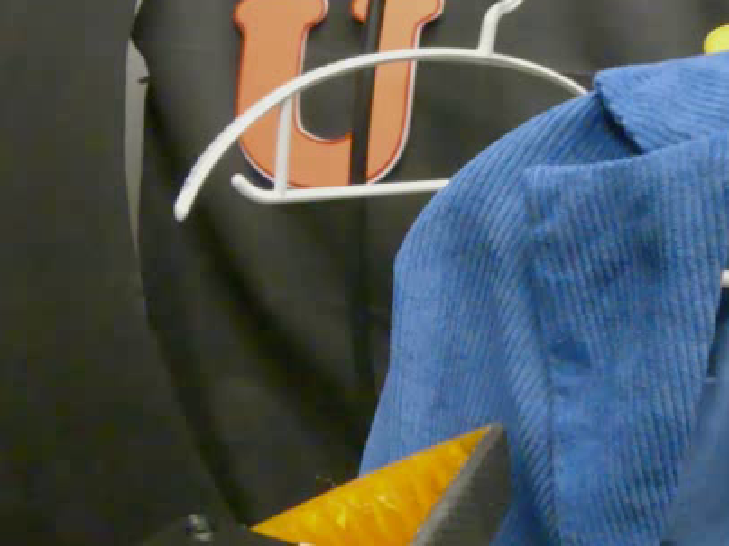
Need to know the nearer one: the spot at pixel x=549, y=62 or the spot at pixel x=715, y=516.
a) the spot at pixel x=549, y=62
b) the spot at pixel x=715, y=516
b) the spot at pixel x=715, y=516
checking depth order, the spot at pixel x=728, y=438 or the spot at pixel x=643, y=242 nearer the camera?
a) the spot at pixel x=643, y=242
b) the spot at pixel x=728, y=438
a) the spot at pixel x=643, y=242
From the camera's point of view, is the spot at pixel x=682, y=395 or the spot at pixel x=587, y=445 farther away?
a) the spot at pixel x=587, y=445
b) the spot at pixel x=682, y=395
a) the spot at pixel x=587, y=445
